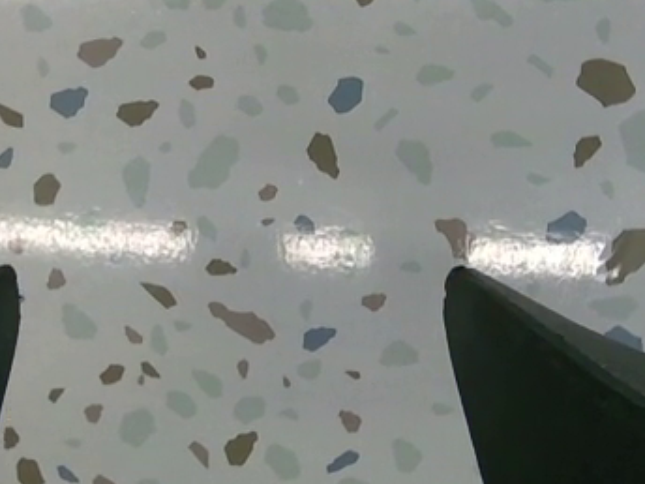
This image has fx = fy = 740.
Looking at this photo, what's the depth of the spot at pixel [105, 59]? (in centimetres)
30.4 centimetres

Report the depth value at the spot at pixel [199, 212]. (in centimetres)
31.5 centimetres

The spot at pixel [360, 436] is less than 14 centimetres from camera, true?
no

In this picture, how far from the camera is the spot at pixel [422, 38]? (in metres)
0.288 metres

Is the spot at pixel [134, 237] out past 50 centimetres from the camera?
no

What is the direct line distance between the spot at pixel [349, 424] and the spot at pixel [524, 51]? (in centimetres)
17.1 centimetres

